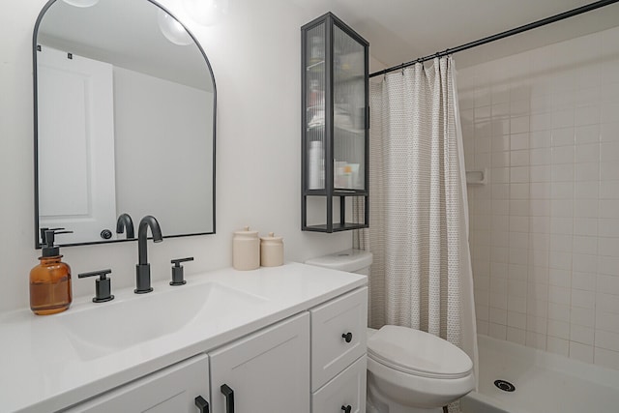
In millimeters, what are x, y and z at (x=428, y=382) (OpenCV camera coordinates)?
(472, 696, 1140)

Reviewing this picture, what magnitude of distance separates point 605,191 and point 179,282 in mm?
2487

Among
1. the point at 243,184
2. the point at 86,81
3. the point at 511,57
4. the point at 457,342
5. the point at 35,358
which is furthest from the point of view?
the point at 511,57

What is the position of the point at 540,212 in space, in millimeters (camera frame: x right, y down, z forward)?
(1644, 41, 2055)

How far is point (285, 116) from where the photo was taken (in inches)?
56.4

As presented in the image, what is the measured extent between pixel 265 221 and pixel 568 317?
217cm

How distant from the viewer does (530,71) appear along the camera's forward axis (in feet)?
6.82

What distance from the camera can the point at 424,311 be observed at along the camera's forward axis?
1.74 metres

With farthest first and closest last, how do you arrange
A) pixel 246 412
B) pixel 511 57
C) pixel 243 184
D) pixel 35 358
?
1. pixel 511 57
2. pixel 243 184
3. pixel 246 412
4. pixel 35 358

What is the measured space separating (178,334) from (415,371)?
0.98 m

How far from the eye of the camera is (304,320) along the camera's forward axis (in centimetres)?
80

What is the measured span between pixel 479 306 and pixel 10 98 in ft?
9.44

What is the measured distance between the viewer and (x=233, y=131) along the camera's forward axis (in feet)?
3.98

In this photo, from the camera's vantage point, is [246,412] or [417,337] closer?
[246,412]

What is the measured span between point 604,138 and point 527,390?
1.64 metres

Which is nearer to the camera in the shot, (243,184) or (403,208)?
(243,184)

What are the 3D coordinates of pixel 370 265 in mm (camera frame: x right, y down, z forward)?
(373, 358, 1751)

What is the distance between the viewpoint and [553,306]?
2012mm

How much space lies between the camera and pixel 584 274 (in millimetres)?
1897

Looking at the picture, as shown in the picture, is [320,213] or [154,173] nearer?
[154,173]

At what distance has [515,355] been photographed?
2.12m

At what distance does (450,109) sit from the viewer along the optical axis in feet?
5.24

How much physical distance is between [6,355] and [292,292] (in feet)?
2.01
